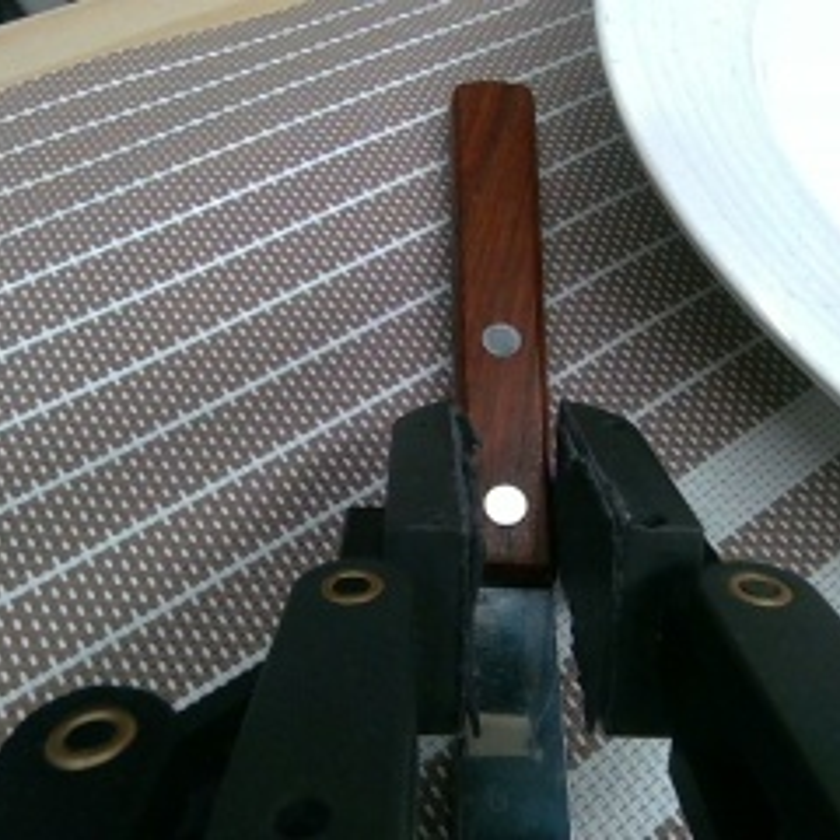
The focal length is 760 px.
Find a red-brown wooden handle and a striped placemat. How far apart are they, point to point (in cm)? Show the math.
Red-brown wooden handle: at (495, 159), depth: about 12.8 cm
Striped placemat: at (78, 323), depth: about 12.5 cm
Difference across the image: about 7.4 cm
Depth difference = 12.8 - 12.5 = 0.3 cm
Straight-line distance = sqrt(difference across the image^2 + depth difference^2) = sqrt(7.4^2 + 0.3^2) = 7.4 cm
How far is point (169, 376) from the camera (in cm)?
12.1
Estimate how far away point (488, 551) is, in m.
0.088
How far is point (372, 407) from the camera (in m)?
0.121
